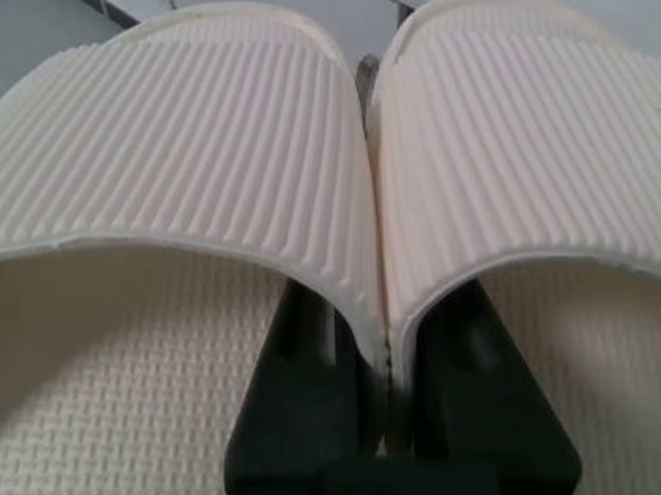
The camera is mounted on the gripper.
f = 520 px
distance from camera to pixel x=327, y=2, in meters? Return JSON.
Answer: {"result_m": 0.38}
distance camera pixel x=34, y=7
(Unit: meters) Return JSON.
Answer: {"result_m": 1.63}
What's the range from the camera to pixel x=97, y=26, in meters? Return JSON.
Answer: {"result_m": 1.57}
